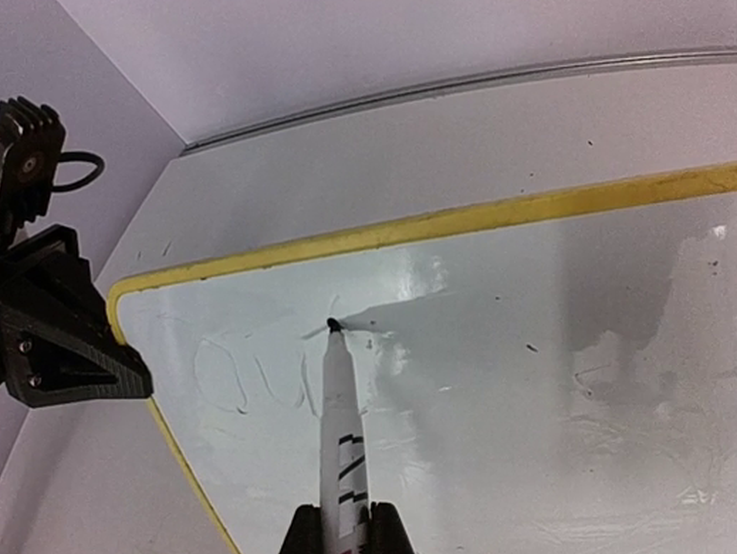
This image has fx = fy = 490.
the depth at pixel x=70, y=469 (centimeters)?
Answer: 43.2
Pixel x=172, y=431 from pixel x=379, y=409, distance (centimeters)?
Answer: 11.2
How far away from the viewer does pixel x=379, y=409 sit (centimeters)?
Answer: 14.6
